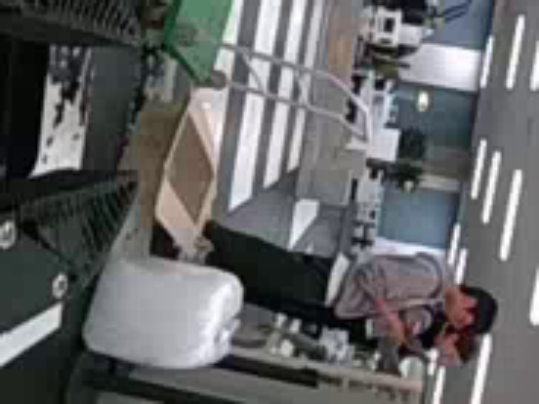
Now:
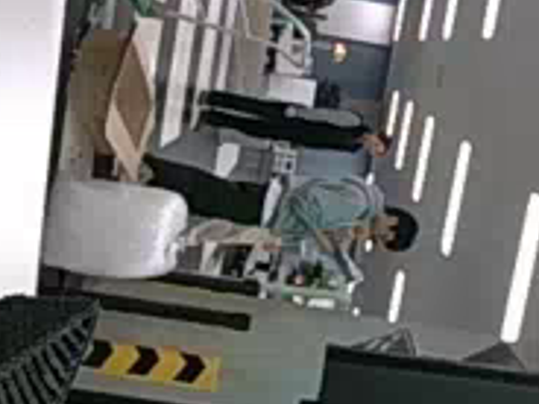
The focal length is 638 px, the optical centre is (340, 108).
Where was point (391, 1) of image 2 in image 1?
[477, 47]
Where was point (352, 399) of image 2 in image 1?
out of view
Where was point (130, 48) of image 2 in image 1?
[184, 122]
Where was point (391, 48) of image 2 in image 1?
[478, 95]
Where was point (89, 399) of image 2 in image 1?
out of view
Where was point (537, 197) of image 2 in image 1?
out of view
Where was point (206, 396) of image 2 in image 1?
out of view
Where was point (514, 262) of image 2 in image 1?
out of view
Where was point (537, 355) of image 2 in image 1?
out of view
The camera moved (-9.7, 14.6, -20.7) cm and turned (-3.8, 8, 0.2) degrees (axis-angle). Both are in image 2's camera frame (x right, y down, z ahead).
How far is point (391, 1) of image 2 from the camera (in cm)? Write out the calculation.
In image 1: (477, 47)
Lens distortion: small
Corrected for the turn = (477, 47) rotated by (3.8, -8, -0.2) degrees = (386, 5)
Disparity in x = 386 - 391 = -5 px, too small to triangulate
Estimated depth ≈ 1170.6 cm
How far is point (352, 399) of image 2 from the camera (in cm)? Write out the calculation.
In image 1: out of view, so can't triangulate
Estimated depth ≈ 186.9 cm
